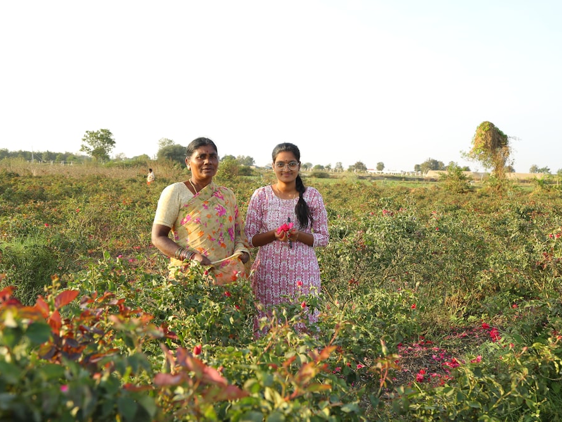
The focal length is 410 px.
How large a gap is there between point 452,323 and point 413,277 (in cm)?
49

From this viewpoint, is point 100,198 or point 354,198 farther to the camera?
point 354,198

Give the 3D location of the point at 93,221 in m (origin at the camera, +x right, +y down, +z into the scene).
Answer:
(-3.55, 0.20, 7.80)

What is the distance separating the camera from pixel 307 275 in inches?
97.2

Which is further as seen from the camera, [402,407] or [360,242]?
[360,242]

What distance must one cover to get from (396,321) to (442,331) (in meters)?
1.80

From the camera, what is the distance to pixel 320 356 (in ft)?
2.79

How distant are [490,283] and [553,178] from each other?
58.9 feet

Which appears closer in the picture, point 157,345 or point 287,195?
point 157,345

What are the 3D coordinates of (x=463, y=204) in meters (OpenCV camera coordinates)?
(5.51, -0.19, 12.58)

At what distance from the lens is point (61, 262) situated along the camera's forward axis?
4.39m

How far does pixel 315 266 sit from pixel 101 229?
6339 mm

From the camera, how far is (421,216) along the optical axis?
282 inches

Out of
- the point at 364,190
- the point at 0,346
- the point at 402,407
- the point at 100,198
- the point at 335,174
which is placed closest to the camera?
the point at 0,346

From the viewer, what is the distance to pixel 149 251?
267 inches

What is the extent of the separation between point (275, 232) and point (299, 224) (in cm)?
23

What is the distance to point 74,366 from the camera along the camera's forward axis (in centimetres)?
62

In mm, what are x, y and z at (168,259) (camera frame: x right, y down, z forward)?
(-1167, 505, 4287)

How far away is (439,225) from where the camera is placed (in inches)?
173

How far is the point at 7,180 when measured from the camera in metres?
12.6

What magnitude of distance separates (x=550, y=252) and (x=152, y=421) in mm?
3853

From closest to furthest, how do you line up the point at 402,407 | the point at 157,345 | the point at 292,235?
the point at 402,407
the point at 157,345
the point at 292,235

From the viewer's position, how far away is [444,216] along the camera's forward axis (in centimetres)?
521
